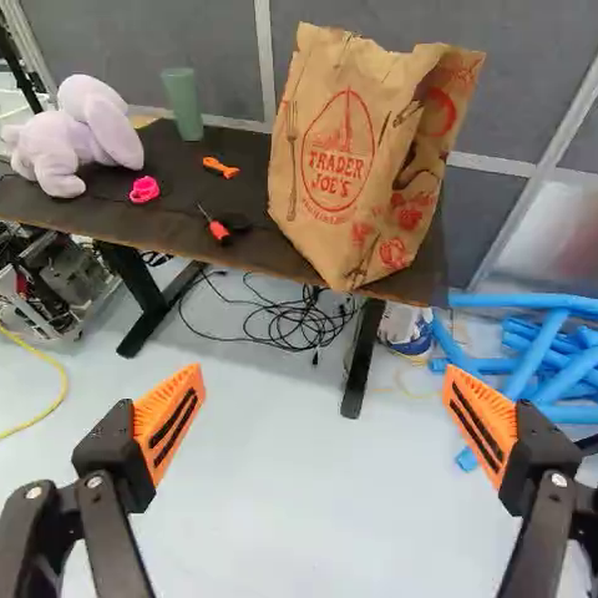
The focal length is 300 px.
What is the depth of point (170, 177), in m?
0.764
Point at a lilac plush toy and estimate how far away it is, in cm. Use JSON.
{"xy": [90, 130], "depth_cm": 69.5}
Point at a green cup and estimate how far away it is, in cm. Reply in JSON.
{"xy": [178, 80], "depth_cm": 81.6}
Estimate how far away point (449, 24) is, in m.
0.727
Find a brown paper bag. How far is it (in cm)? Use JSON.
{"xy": [369, 118], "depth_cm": 42.9}
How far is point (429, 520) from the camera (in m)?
0.855
